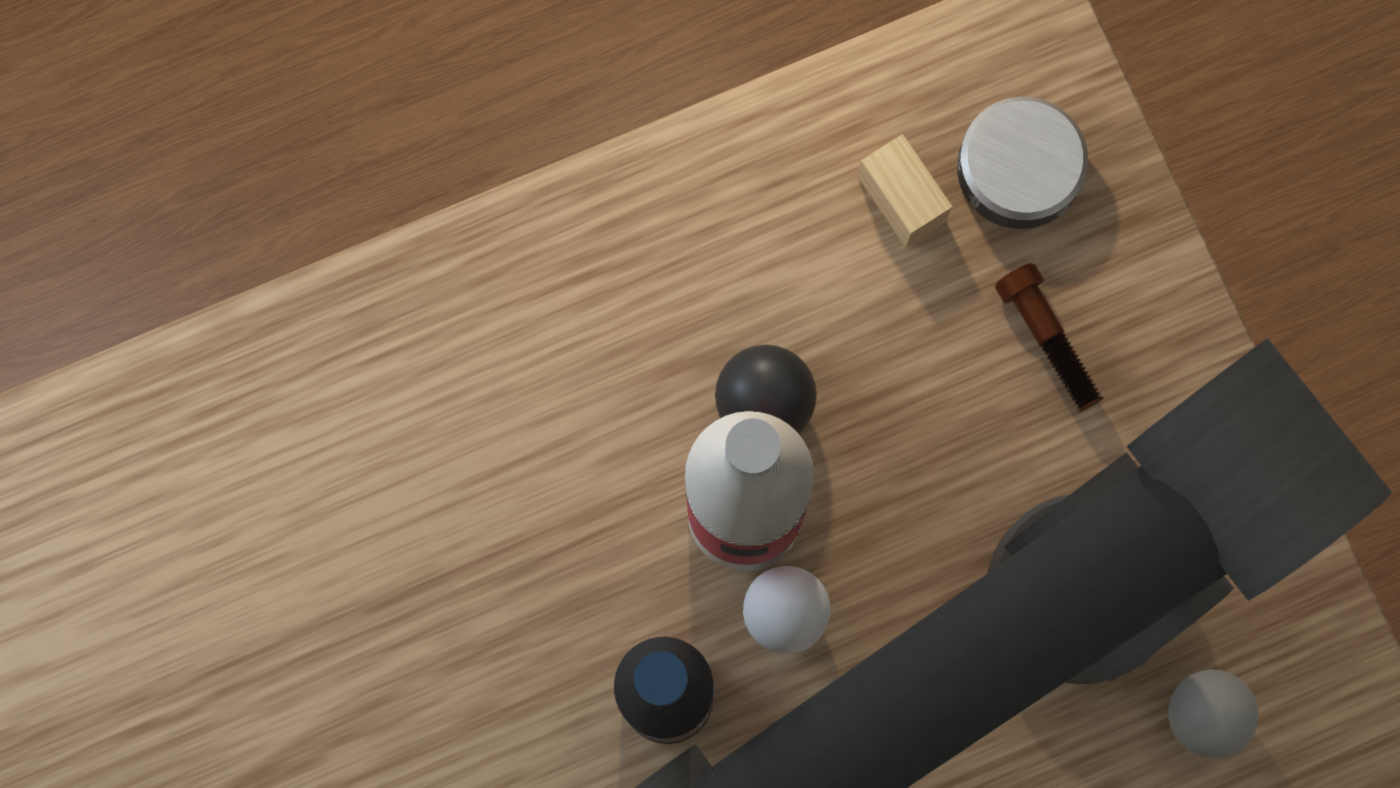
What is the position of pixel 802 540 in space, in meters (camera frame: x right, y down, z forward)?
(0.068, 0.097, 1.611)

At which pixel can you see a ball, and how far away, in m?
(767, 385), 1.561 m

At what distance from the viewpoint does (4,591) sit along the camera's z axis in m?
1.61

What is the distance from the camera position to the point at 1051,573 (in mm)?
1282

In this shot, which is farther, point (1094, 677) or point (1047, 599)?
point (1094, 677)

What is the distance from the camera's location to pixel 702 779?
1393 millimetres

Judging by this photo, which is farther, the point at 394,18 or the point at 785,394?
the point at 394,18

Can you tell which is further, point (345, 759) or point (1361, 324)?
point (1361, 324)

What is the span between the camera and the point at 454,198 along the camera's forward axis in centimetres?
236.5

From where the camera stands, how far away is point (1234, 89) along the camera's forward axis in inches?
93.72

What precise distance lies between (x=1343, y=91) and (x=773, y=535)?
118.1cm

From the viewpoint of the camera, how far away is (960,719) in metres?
1.31

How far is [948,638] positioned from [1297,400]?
22.5 centimetres

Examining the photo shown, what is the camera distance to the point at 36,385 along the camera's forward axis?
5.350ft

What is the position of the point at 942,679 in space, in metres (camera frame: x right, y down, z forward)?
(0.130, 0.153, 1.307)

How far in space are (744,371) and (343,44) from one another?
0.96 meters

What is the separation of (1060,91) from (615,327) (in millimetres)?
345

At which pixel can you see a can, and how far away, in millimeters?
(1022, 162), 1618 millimeters

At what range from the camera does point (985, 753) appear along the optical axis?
158.6 centimetres
